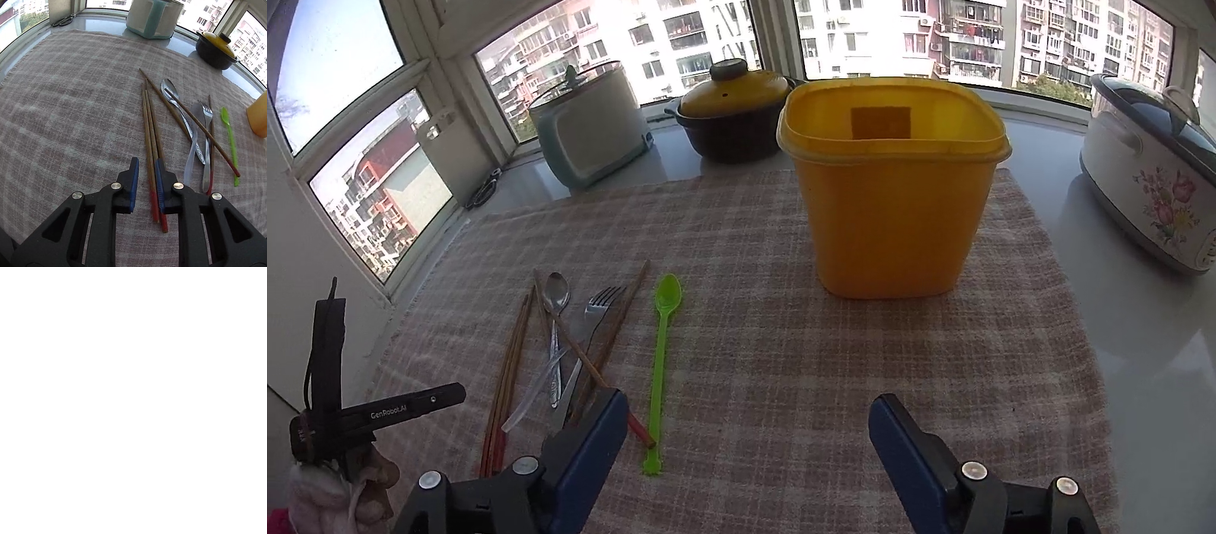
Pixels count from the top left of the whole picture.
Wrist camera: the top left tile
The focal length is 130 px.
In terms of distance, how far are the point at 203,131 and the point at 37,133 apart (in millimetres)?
268

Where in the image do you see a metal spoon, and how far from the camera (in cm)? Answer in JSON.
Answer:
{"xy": [170, 88], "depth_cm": 21.4}

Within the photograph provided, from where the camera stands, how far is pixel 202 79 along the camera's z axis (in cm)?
26.8

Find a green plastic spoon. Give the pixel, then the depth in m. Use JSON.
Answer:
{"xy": [230, 136], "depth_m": 0.210}

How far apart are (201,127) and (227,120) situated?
3.83 inches

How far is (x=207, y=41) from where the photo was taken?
26.2 cm

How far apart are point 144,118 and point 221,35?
405 mm

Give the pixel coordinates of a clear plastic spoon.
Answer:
(193, 152)

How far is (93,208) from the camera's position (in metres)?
0.065

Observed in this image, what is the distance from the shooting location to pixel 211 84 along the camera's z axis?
269 mm

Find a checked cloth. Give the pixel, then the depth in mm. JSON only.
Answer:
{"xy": [63, 115], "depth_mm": 170}

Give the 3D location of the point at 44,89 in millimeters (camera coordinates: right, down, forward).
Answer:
(-165, -78, 180)

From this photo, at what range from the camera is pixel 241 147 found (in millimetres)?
209

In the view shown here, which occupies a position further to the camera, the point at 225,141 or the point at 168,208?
the point at 225,141

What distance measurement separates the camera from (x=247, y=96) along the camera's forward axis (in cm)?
30.9

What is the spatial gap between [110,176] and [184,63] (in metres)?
0.316

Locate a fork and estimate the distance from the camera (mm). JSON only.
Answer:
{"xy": [207, 115], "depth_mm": 200}

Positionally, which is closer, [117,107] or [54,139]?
[54,139]

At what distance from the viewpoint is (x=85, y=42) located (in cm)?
25.2

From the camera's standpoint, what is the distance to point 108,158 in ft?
0.521

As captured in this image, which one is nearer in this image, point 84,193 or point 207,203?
point 207,203

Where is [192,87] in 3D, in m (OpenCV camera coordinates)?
(0.130, -0.102, 0.245)
